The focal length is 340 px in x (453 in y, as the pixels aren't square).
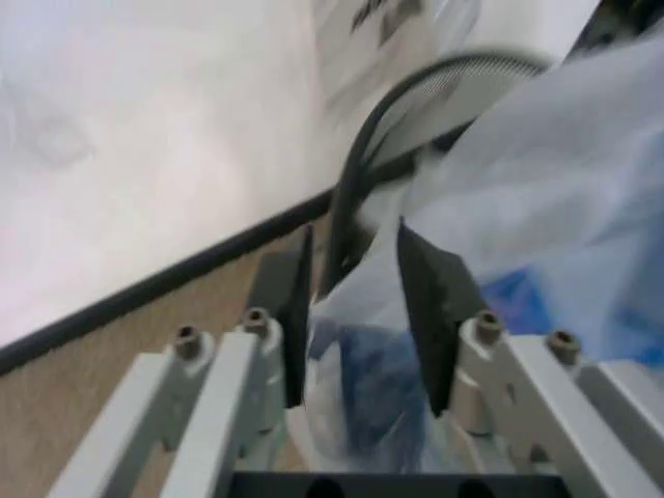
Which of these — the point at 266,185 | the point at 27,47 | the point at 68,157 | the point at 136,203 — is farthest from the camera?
the point at 266,185

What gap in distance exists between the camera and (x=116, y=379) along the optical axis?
54.7 centimetres

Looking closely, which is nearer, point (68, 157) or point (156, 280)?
point (68, 157)

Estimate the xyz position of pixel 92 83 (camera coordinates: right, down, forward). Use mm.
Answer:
(-226, -118, 318)

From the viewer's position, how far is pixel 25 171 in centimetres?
34.4

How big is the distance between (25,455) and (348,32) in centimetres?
65.0

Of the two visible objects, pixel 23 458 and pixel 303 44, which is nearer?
pixel 303 44

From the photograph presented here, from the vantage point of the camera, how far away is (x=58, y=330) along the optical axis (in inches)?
21.12

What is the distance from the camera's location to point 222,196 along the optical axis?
50.9cm

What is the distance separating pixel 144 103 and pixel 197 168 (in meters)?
0.102

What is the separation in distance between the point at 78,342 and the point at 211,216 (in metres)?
0.288

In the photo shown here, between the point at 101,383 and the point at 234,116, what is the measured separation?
0.404m

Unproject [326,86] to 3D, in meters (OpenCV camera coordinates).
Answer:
(-0.005, -0.149, 0.413)

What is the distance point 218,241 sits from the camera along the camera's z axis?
58.3 cm

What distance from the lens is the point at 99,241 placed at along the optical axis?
454 mm

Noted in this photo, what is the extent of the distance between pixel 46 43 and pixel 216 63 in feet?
0.469

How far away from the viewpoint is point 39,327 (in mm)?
515

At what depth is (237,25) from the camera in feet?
1.132

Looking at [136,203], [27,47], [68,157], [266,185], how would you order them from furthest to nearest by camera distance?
[266,185], [136,203], [68,157], [27,47]

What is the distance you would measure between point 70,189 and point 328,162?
0.357m

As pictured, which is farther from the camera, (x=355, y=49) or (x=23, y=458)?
(x=23, y=458)

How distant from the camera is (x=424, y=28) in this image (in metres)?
0.467

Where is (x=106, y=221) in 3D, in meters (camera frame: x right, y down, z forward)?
(-0.292, -0.027, 0.436)
